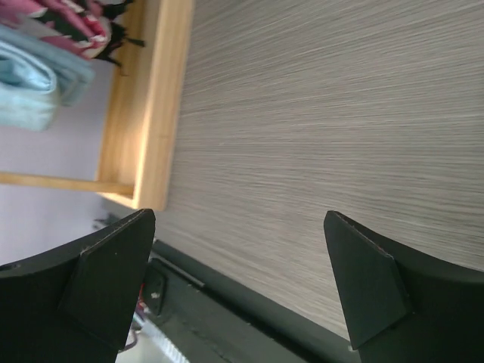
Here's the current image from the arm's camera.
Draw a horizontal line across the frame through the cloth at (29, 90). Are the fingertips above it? No.
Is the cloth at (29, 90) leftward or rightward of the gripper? Should be left.
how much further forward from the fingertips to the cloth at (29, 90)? 23.7 centimetres more.
